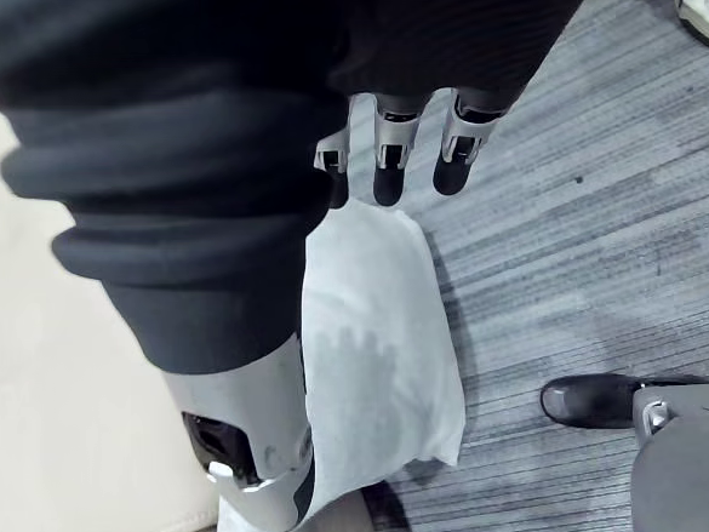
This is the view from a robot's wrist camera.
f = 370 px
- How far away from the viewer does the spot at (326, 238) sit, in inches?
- About 18.3 inches.
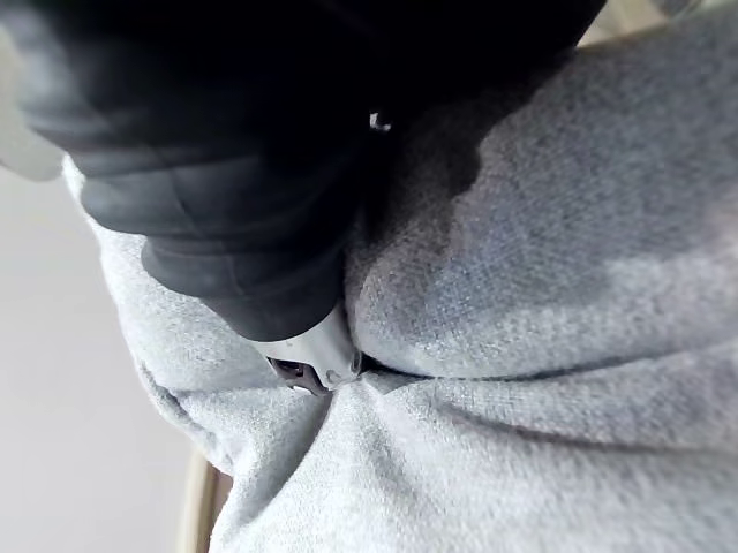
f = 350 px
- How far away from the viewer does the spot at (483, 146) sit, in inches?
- About 2.6 inches.
